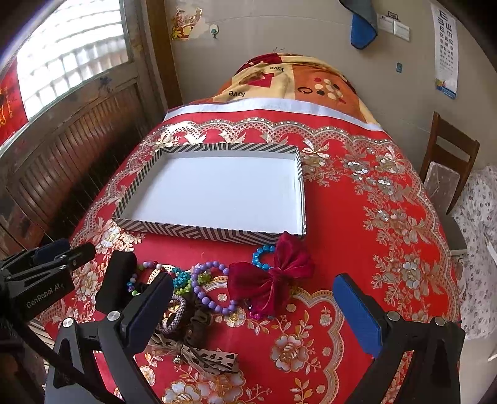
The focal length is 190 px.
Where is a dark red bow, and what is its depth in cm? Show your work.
Position in the image: (266, 289)
Edge pixels: (235, 300), (310, 255)
Size in the image = sqrt((310 - 235)**2 + (300 - 255)**2) = 87 px
Real size ~ 10.3 cm
Depth = focal length * real size / size in the image = 190 * 10.3 / 87 = 22.5 cm
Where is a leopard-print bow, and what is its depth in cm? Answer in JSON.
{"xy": [216, 362], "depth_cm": 15.4}
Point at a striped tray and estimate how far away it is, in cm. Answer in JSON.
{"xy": [178, 230], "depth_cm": 26.9}
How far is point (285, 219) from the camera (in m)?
0.301
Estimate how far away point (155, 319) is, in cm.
8.3
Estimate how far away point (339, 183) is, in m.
0.352
